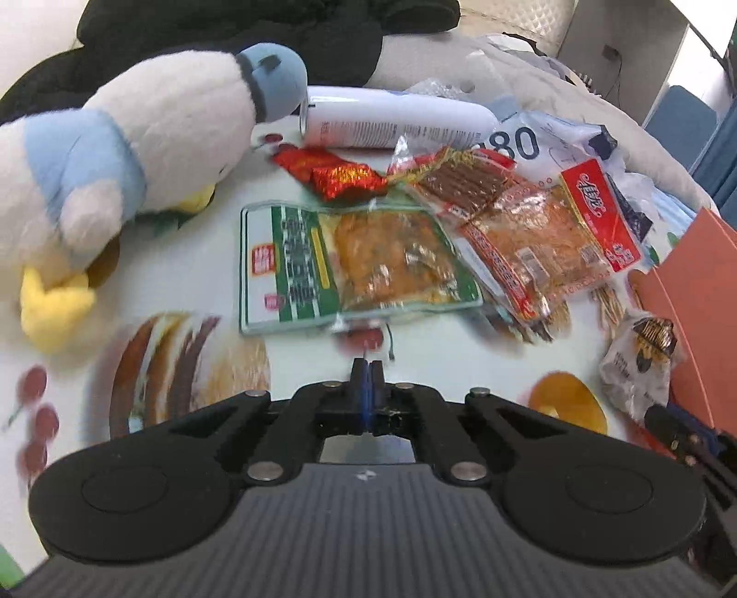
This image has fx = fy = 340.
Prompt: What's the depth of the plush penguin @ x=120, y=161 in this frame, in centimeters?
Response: 12.6 centimeters

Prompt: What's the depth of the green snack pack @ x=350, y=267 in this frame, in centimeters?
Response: 20.1 centimeters

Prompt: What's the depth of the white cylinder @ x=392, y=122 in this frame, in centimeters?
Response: 27.9 centimeters

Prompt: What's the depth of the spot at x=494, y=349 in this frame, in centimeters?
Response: 19.0 centimeters

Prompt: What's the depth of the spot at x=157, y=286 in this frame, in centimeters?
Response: 17.3 centimeters

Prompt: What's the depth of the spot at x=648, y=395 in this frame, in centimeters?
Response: 15.4 centimeters

